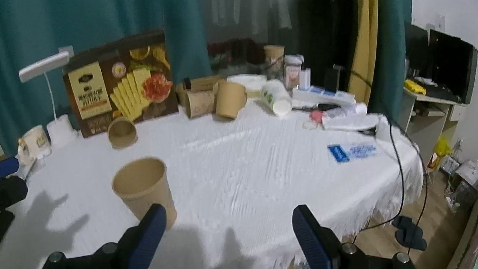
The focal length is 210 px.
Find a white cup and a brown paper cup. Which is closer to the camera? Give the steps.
White cup: at (274, 94), depth ≈ 49.4 cm
Brown paper cup: at (140, 183), depth ≈ 26.9 cm
Depths: 26.9 < 49.4
Closer to the camera: brown paper cup
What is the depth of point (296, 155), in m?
0.368
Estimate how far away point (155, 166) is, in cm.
26.3
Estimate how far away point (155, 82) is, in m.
0.536
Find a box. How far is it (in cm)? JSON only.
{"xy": [123, 77], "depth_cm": 49.8}
